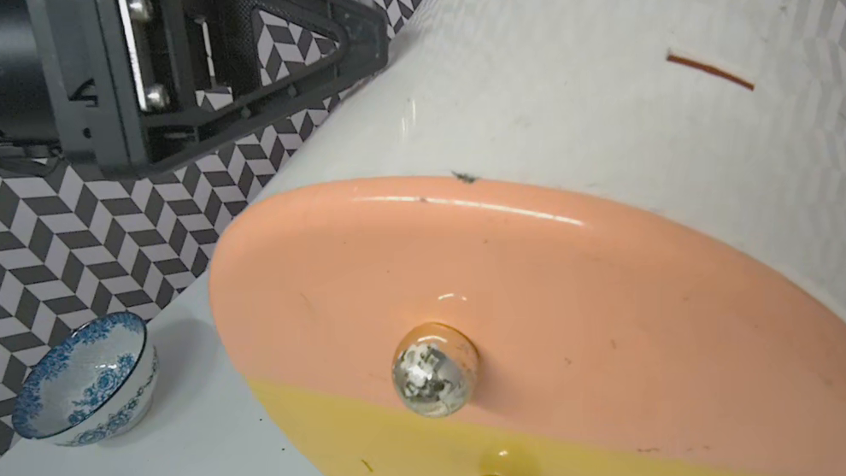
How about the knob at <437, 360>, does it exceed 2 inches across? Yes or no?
No
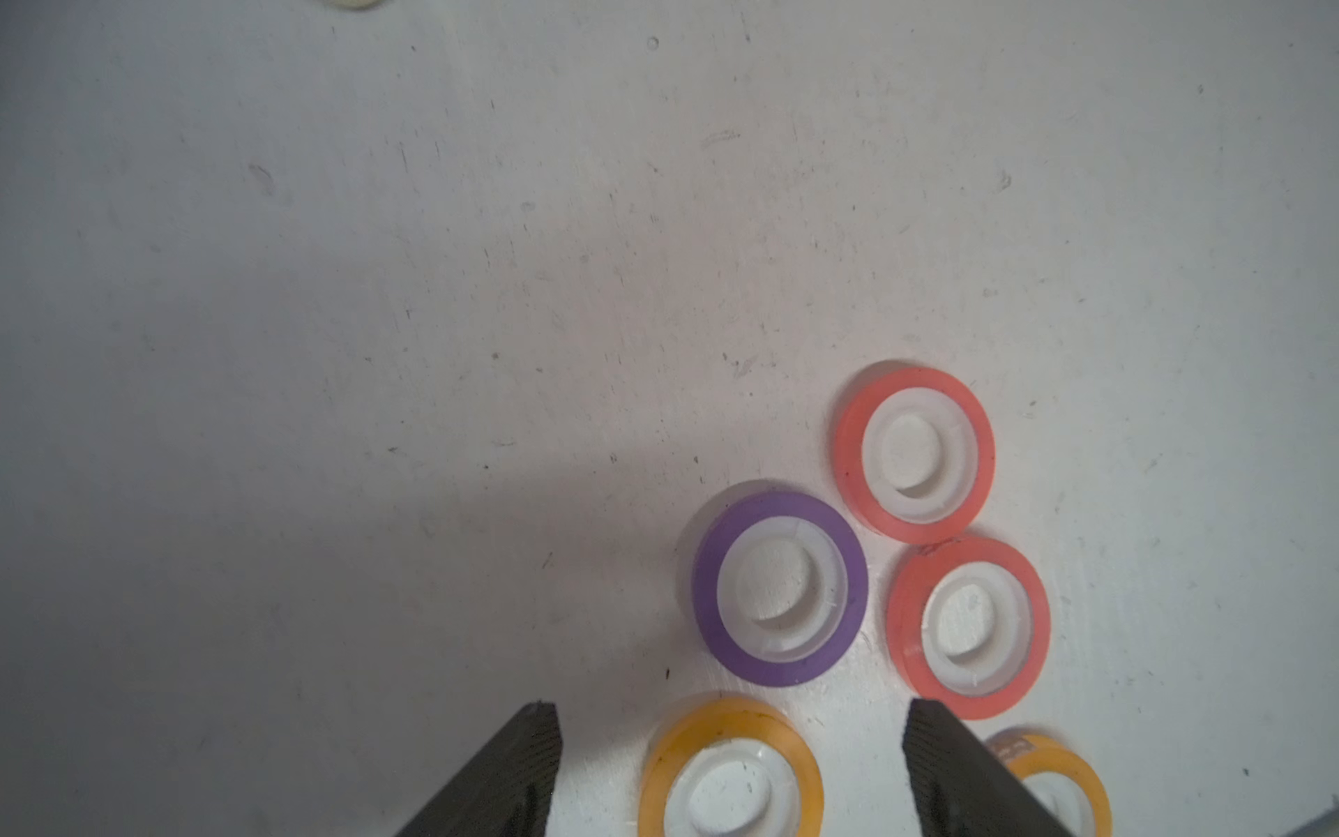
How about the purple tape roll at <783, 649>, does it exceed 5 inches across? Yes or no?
No
